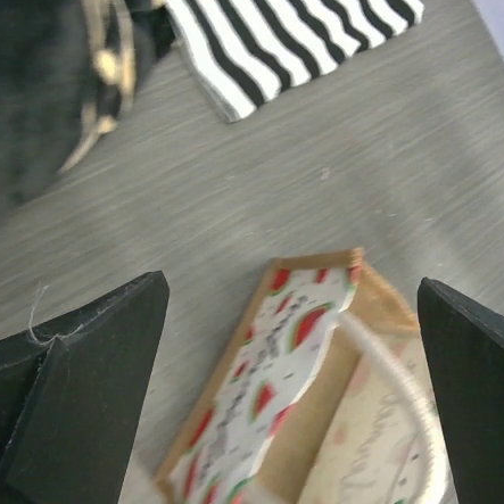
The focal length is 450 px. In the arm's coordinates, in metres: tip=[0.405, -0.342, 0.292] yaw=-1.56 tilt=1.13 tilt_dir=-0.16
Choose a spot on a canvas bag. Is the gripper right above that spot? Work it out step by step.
Canvas bag: at (250, 438)
Spot straight below the gripper: (185, 312)
Gap right in the image ≈ 0.027 m
Gap up in the image ≈ -0.080 m
Image right, in the arm's axes = (cos(yaw), sin(yaw)) = (cos(-1.56), sin(-1.56)) = (0.011, -1.000)
Image up, in the arm's axes = (-sin(yaw), cos(yaw)) = (1.000, 0.011)
Move = gap right · image right + gap up · image up = 0.027 · (0.011, -1.000) + (-0.080) · (1.000, 0.011) = (-0.080, -0.028) m
New position = tip + move = (0.405, -0.342) + (-0.080, -0.028) = (0.325, -0.370) m
Length of the move = √((-0.080)² + (-0.028)²) = 0.085 m
Lined up (within 0.02 m)? 0.085 ≥ 0.02, so no
